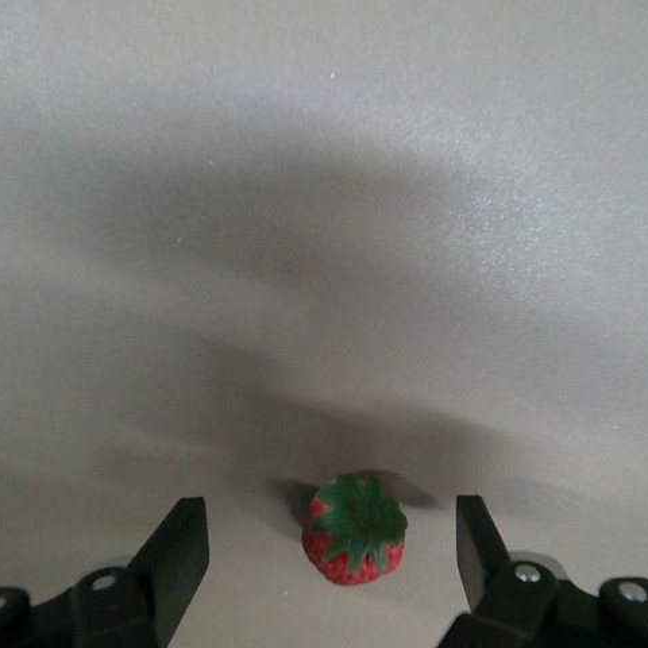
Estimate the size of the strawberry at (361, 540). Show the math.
True span ≈ 3.2 cm
Opposite edges: (318, 493), (389, 570)
Apparent span = √((389 − 318)² + (570 − 493)²) = 105 px
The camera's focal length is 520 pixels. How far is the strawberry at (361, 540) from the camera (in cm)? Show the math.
Depth = focal length × true span ÷ apparent span = 520 × 3.2 ÷ 105 = 15.8 cm
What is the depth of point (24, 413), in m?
0.173
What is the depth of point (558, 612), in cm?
10.2
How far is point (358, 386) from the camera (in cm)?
17.1
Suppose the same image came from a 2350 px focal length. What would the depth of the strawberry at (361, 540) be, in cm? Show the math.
Depth = focal length × true span ÷ apparent span = 2350 × 3.2 ÷ 105 = 71.6 cm
